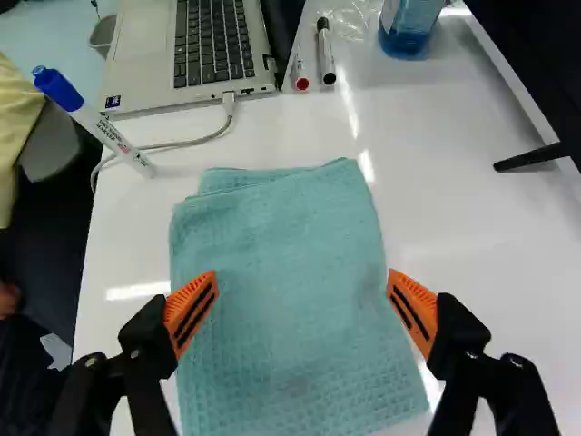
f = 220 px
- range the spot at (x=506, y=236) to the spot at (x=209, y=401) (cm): 30.0
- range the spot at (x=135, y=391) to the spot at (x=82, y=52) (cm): 240.1
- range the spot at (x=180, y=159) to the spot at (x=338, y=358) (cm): 24.9
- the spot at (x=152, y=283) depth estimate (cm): 19.5
